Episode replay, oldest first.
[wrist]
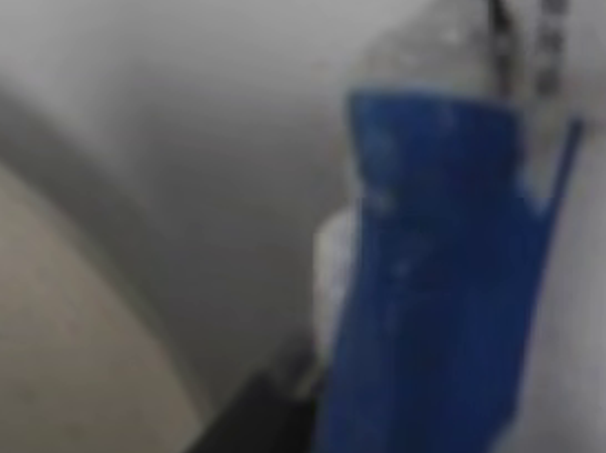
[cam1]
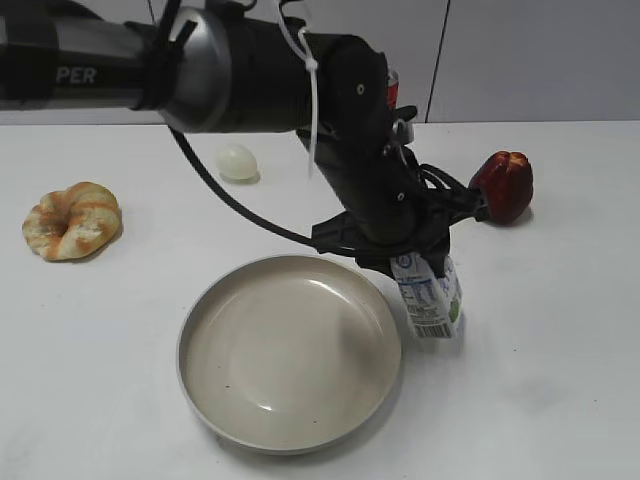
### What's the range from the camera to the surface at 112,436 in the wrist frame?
Depth: 18.4 cm.

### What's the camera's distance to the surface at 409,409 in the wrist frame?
7.8 cm, roughly.

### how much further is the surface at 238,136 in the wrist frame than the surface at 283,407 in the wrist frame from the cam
Depth difference is 7.6 cm.

